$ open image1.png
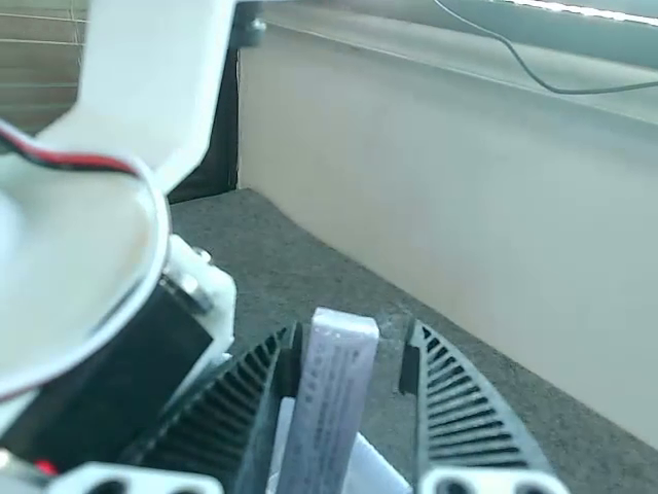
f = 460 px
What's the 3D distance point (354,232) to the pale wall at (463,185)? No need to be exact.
16 cm
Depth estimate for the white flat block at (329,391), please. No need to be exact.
12 cm
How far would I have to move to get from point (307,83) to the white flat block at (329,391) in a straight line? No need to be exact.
48 cm
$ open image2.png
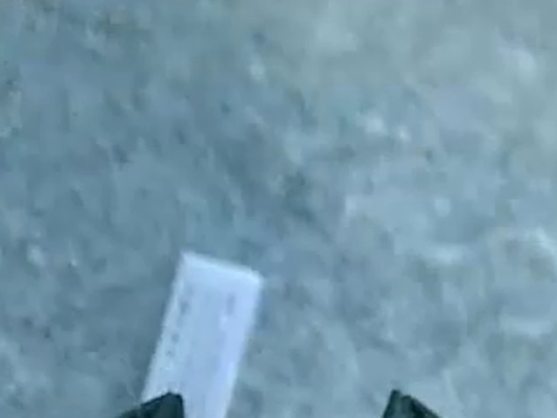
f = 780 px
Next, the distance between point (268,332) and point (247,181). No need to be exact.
3 cm
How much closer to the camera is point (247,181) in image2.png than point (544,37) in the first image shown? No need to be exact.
15 cm
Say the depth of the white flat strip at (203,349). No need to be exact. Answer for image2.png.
16 cm
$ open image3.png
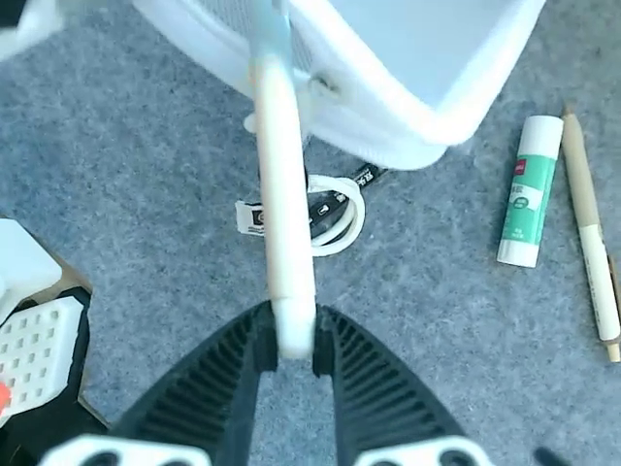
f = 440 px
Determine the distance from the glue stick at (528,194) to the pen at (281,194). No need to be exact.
16 cm
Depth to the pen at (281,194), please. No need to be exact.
12 cm
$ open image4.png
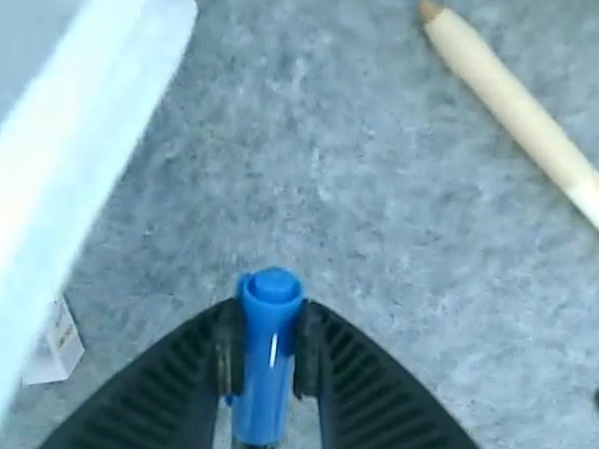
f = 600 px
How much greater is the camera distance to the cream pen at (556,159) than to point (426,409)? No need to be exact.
7 cm
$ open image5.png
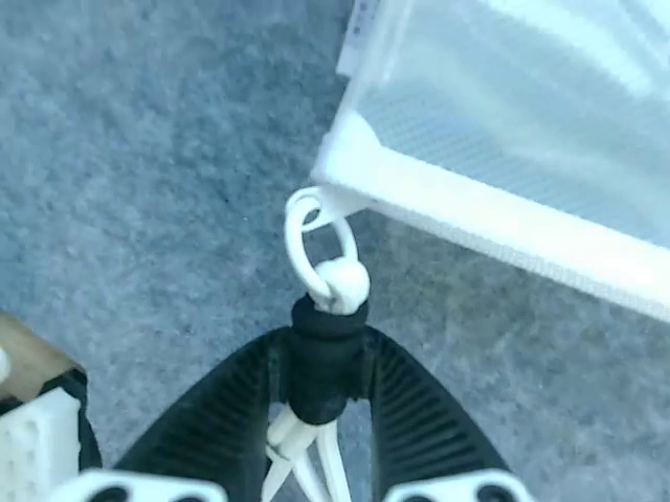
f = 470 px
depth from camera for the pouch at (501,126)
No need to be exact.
14 cm
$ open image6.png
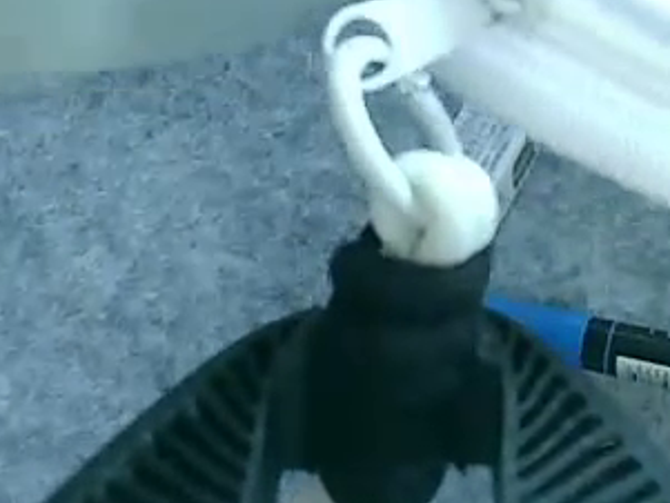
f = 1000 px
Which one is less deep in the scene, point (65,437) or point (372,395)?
Point (372,395)
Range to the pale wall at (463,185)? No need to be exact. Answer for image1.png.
43 cm
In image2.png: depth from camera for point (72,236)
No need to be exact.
17 cm
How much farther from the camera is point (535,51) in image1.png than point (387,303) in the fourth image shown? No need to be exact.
12 cm
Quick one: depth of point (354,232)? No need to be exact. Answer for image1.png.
55 cm
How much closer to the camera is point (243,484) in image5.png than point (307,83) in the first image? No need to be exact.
46 cm
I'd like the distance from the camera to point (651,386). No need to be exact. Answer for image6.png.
18 cm
